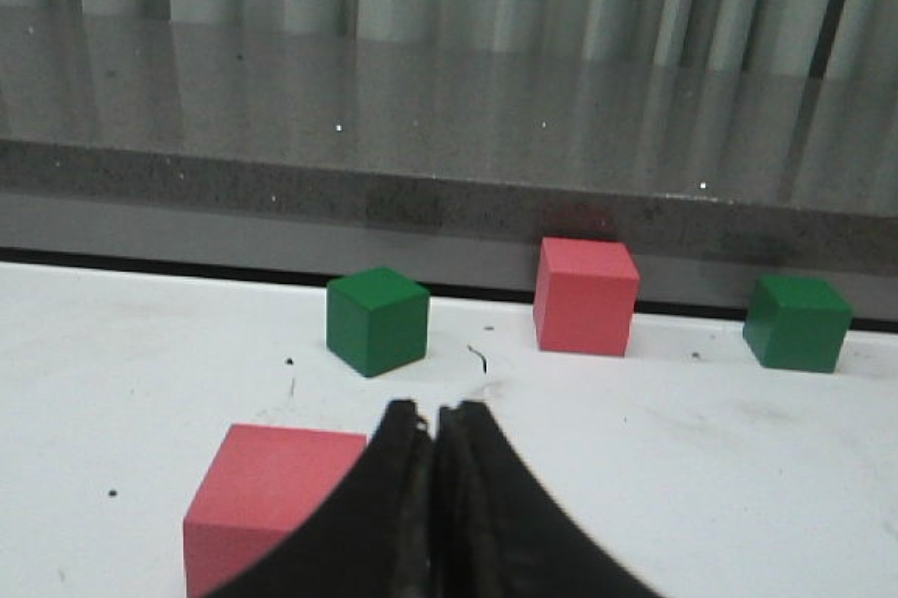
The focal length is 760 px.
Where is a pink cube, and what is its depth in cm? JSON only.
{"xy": [588, 278], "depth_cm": 50.0}
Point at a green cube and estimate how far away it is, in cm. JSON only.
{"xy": [376, 308], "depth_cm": 46.1}
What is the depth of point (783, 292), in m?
0.526
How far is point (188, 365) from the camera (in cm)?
47.5
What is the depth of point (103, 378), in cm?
45.8
